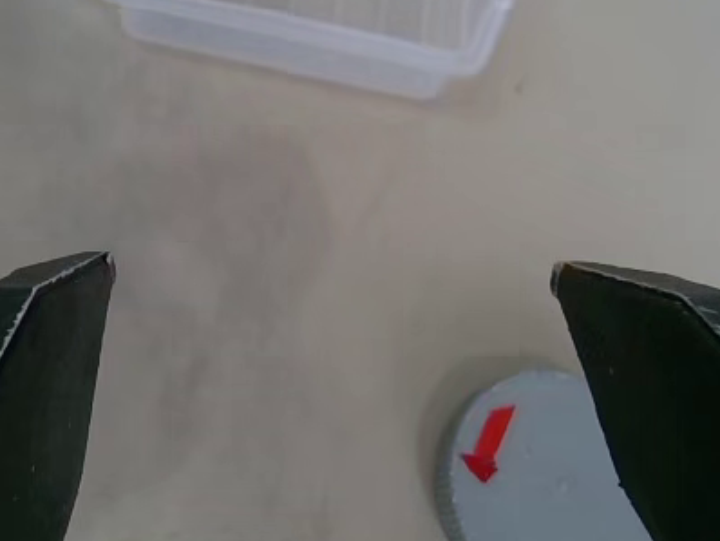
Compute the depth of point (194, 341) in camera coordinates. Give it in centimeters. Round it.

That's 17 centimeters.

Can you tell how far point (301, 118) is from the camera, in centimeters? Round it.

Roughly 20 centimeters.

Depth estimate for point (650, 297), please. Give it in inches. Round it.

It's roughly 3 inches from the lens.

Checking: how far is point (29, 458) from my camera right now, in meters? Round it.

0.07 meters.

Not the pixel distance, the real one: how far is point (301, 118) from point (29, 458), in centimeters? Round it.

That's roughly 15 centimeters.

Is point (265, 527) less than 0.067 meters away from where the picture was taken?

No.

